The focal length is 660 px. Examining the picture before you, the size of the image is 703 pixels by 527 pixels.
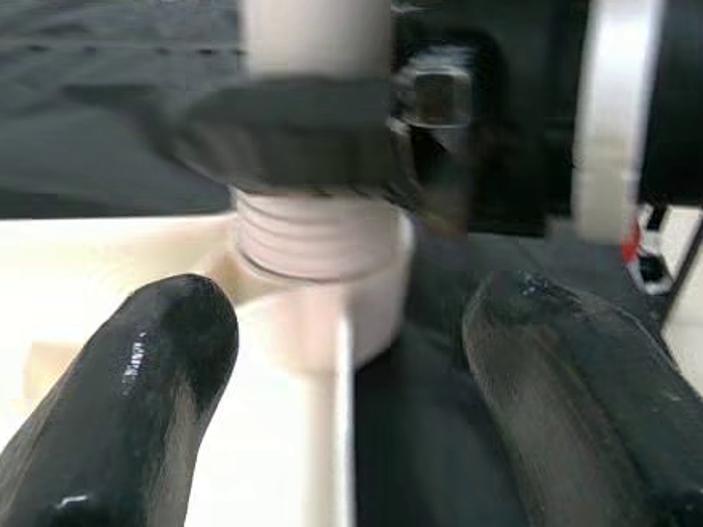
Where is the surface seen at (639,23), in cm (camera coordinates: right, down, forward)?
(4.5, -3.8, 10.6)

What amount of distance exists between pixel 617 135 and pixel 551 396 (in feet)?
0.188

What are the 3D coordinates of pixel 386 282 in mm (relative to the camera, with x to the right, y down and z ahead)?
(10, 5, 184)

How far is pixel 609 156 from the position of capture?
0.115 meters

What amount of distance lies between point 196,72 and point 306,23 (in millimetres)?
221

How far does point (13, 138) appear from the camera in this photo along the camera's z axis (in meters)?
0.294

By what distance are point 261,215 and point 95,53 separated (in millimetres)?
266

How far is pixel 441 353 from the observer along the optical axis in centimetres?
19.8

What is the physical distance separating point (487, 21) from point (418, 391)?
103mm

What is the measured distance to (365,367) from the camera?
0.629 feet

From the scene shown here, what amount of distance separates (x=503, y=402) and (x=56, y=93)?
1.045 ft

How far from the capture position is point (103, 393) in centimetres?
6.3

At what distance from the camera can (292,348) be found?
0.182 metres

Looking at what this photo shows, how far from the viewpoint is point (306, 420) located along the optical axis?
0.169 metres

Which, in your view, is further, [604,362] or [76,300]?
[76,300]

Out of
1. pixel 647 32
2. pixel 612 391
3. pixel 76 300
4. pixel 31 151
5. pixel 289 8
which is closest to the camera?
pixel 612 391

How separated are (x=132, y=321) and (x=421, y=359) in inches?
5.11

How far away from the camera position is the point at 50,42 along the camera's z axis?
1.278 ft

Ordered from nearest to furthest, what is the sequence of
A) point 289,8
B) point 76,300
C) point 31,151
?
point 289,8, point 76,300, point 31,151

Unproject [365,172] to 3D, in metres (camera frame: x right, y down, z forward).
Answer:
(0.003, -0.019, 0.139)

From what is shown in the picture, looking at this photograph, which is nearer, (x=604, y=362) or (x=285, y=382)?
(x=604, y=362)

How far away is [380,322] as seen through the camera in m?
0.188

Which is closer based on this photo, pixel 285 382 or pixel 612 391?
pixel 612 391
